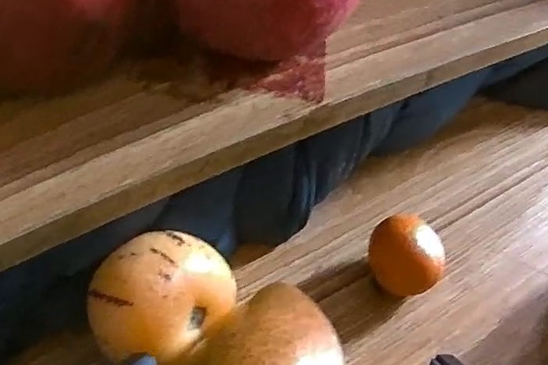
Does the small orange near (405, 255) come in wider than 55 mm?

No.

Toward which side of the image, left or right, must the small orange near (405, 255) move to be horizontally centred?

left

